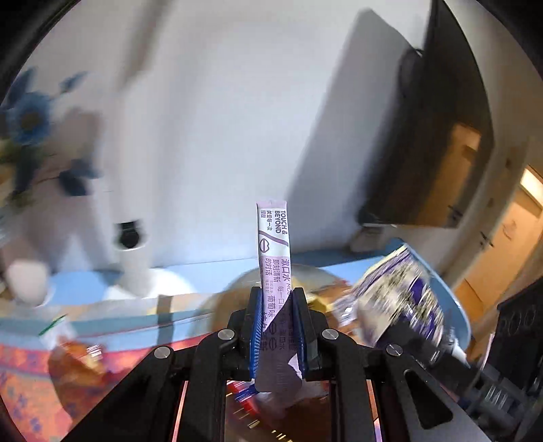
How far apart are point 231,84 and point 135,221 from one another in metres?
0.21

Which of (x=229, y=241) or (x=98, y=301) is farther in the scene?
(x=229, y=241)

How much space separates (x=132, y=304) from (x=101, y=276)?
0.361ft

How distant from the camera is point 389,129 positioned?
0.35 m

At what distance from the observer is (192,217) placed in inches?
12.42

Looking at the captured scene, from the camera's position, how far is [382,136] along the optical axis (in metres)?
0.36

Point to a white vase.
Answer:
(24, 282)

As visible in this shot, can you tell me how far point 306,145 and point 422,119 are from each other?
0.789 feet

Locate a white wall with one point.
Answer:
(217, 112)

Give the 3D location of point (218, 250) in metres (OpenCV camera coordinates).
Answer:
(-0.102, 0.023, 0.386)

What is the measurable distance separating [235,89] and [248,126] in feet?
0.19

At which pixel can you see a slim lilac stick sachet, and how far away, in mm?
(273, 245), 126 mm

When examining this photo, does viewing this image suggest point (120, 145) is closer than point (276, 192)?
Yes

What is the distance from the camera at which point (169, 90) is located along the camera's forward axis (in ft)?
0.60

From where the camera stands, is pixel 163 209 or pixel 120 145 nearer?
pixel 120 145

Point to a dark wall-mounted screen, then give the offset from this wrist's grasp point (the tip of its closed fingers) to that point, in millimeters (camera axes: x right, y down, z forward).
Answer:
(438, 143), offset (351, -235, 170)

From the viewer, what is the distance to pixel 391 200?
0.34 meters

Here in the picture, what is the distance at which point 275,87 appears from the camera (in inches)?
9.20

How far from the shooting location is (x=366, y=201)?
316 mm

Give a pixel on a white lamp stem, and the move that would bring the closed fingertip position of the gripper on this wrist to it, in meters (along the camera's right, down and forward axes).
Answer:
(131, 252), offset (-0.177, -0.017, 0.087)

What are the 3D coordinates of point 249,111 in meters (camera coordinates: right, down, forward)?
(-0.032, -0.173, 0.245)

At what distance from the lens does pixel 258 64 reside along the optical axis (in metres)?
0.20
